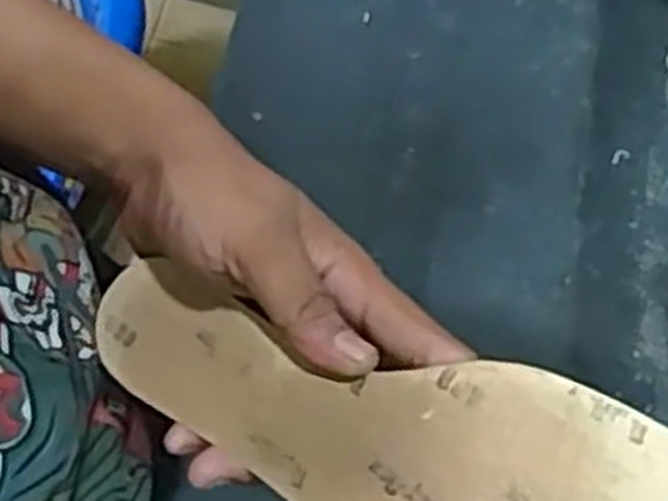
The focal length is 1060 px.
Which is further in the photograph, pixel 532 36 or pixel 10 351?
pixel 532 36

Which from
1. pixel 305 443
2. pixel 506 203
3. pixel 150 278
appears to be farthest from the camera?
pixel 506 203

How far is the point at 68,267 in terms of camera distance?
1.418 feet

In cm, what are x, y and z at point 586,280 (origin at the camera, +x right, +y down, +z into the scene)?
(15.0, 1.8, 62.0)

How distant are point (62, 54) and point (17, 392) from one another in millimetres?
130

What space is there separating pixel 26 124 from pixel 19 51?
0.093 feet

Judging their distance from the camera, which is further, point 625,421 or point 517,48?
point 517,48

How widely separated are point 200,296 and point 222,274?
3.1cm

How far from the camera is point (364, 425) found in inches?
14.29

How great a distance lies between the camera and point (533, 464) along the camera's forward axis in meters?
0.337

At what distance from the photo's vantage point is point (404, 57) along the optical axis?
25.82 inches

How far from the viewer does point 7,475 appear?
0.365m

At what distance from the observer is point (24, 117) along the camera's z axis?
16.50 inches

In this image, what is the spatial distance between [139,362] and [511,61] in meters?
0.342

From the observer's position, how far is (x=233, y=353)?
1.289 feet

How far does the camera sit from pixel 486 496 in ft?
1.121

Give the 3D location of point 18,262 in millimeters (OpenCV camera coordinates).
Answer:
(-120, 4, 411)

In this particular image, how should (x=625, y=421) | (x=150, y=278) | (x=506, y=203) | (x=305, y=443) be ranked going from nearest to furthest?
(x=625, y=421)
(x=305, y=443)
(x=150, y=278)
(x=506, y=203)

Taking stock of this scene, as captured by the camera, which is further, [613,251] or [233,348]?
[613,251]

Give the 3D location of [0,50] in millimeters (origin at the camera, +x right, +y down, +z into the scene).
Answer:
(-128, -77, 414)

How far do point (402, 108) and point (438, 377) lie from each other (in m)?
0.323

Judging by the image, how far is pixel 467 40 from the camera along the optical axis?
65.6 centimetres

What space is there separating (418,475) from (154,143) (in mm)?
155
